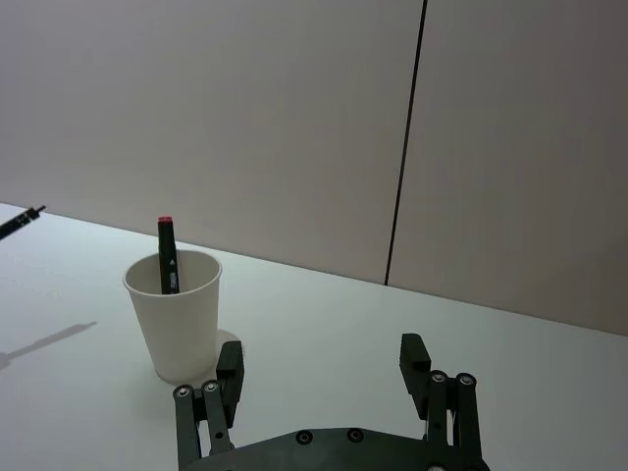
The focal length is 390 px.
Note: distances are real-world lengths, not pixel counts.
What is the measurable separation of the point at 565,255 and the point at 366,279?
0.256m

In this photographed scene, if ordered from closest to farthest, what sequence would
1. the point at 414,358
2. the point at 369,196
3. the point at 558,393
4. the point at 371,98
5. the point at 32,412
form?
the point at 414,358
the point at 32,412
the point at 558,393
the point at 371,98
the point at 369,196

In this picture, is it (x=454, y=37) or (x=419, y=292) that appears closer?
(x=454, y=37)

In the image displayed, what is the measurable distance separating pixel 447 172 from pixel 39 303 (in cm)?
54.6

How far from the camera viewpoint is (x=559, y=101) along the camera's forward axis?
405 mm

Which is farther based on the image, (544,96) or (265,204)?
(265,204)

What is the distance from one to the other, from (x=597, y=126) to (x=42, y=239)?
79.8cm

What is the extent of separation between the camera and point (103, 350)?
1.399ft

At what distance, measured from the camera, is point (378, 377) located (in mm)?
407

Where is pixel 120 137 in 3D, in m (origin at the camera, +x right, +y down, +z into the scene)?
(-0.306, -0.157, 0.615)

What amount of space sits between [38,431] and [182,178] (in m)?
0.381

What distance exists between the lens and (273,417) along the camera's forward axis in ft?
1.171

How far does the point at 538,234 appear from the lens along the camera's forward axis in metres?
0.469

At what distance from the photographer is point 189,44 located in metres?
0.517

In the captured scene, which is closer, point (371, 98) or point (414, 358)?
point (414, 358)

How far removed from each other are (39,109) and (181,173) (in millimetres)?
278

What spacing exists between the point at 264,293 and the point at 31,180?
0.526m

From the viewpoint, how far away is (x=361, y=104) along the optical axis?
47.9 centimetres

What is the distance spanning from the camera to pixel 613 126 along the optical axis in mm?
396

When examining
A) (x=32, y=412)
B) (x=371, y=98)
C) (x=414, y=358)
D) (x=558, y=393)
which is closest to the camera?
(x=414, y=358)

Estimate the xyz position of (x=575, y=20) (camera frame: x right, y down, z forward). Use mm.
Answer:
(257, -210, 373)

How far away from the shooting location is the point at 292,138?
52.6 cm

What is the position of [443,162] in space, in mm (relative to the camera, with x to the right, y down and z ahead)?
(162, -91, 474)
